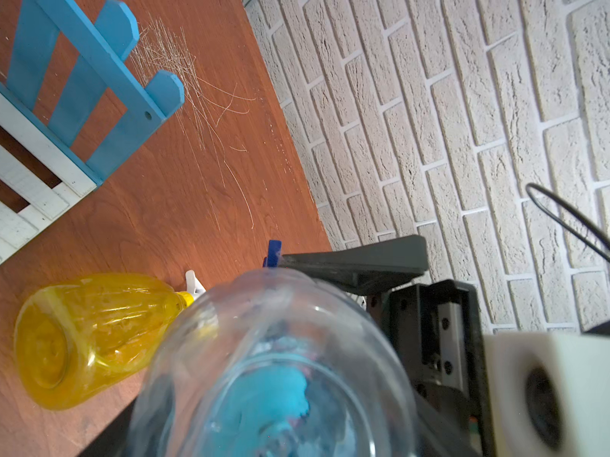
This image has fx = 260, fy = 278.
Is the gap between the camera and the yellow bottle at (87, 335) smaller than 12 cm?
No.
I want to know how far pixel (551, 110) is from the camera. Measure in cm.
49 cm from the camera.
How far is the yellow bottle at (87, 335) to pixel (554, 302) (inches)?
~31 in
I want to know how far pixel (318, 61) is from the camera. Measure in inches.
Close to 24 in.
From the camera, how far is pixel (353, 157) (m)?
That's 0.64 m.
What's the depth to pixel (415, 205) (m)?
Maybe 0.62 m.
